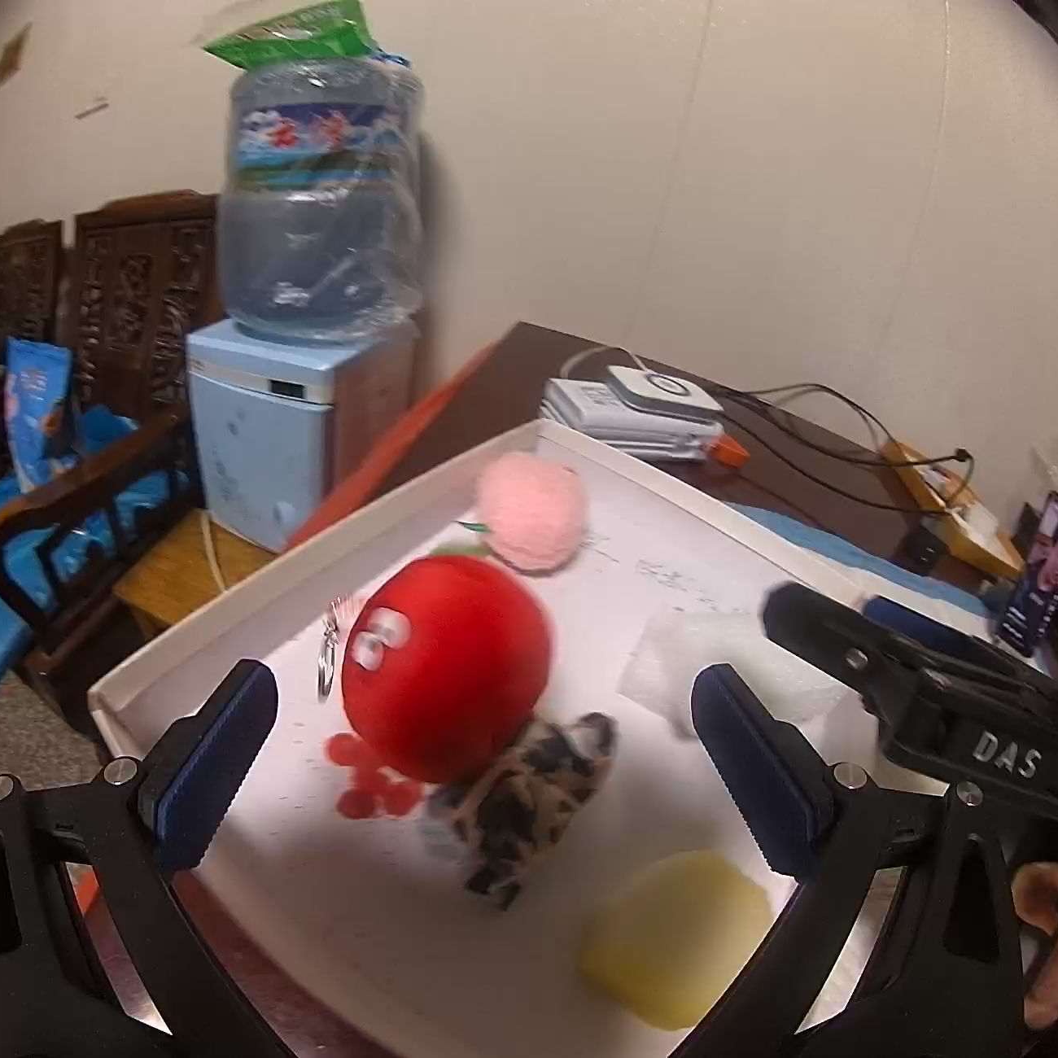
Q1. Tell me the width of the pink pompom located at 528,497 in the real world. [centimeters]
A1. 5.6 cm

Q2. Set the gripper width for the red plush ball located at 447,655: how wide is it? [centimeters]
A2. 6.1 cm

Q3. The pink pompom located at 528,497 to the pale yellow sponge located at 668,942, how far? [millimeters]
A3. 205 mm

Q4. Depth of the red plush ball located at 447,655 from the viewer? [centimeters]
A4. 13.6 cm

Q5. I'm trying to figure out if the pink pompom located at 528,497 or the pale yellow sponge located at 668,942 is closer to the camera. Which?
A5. the pale yellow sponge

